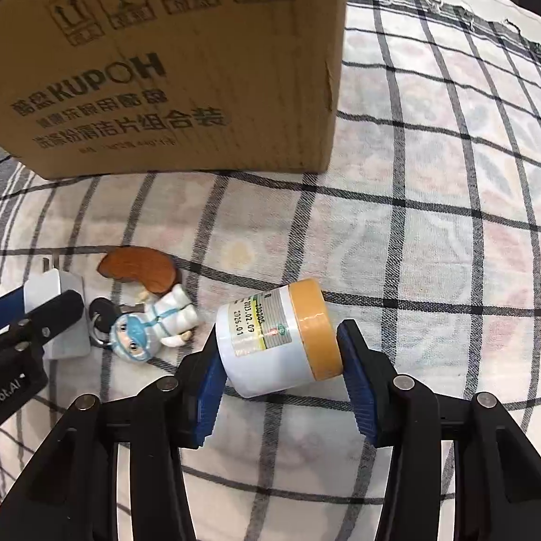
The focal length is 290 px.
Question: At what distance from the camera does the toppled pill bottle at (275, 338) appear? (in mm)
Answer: Roughly 92 millimeters.

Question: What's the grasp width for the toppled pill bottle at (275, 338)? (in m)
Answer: roughly 0.039 meters

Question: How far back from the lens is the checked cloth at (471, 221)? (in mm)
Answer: It's roughly 148 millimeters from the lens.

